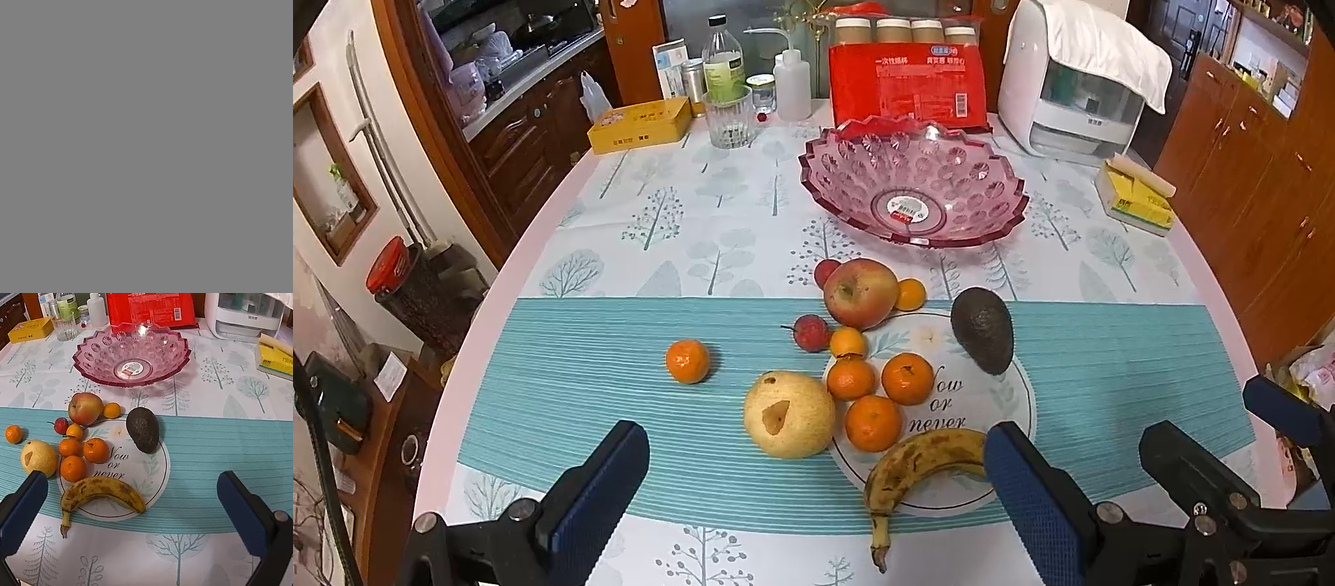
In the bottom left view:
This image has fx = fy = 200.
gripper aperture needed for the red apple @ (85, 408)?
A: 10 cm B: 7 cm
B: 7 cm
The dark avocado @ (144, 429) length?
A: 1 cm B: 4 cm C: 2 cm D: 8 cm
D: 8 cm
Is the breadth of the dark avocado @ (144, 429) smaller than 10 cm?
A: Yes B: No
A: Yes
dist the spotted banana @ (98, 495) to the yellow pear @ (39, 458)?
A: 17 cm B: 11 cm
B: 11 cm
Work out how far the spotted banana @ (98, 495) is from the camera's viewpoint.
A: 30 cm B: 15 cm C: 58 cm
A: 30 cm
